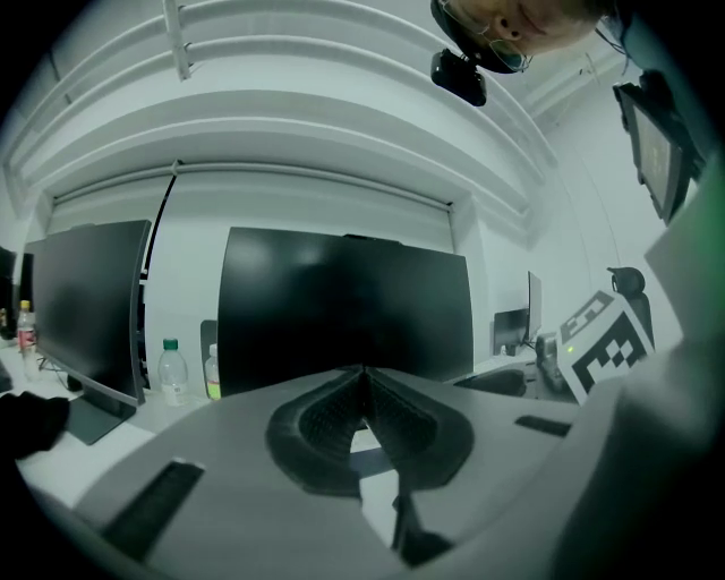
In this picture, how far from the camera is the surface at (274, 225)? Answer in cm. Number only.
70.7
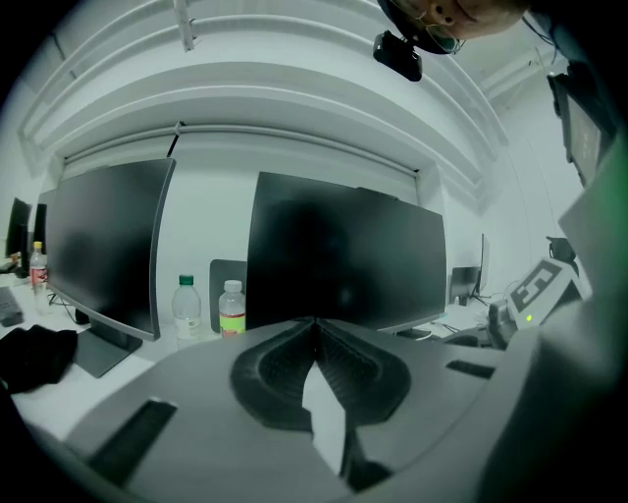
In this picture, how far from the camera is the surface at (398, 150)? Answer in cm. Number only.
82.8
